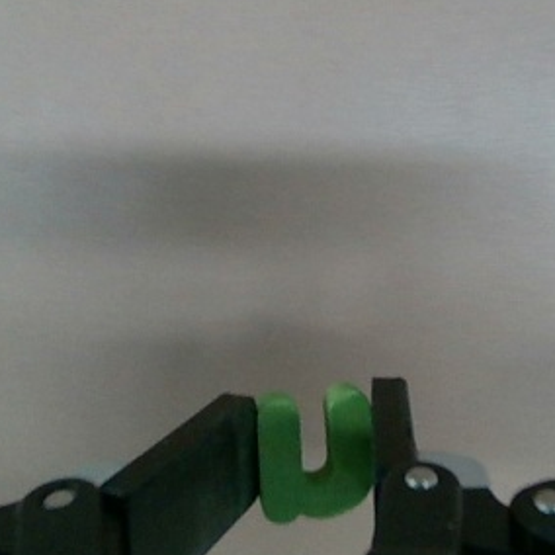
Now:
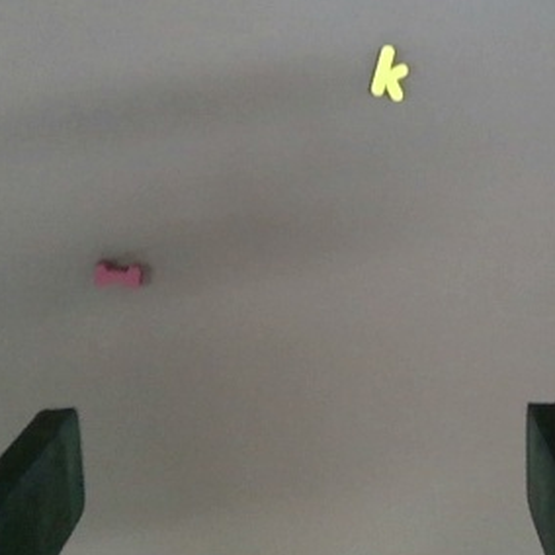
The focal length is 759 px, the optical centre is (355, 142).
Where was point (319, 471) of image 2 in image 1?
out of view
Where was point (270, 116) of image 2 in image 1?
out of view
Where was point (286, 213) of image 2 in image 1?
out of view
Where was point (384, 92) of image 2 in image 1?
out of view
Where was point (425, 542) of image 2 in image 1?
out of view
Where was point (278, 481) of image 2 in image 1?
out of view
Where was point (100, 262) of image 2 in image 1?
out of view
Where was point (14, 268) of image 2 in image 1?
out of view
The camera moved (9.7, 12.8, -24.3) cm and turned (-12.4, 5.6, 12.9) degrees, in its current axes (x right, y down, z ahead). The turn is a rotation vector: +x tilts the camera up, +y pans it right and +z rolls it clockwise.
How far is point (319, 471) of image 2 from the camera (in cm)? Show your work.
Match in image 1: out of view, so can't triangulate
Depth ≈ 56.0 cm
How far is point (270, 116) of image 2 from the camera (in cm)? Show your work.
Match in image 1: out of view, so can't triangulate
Depth ≈ 51.1 cm
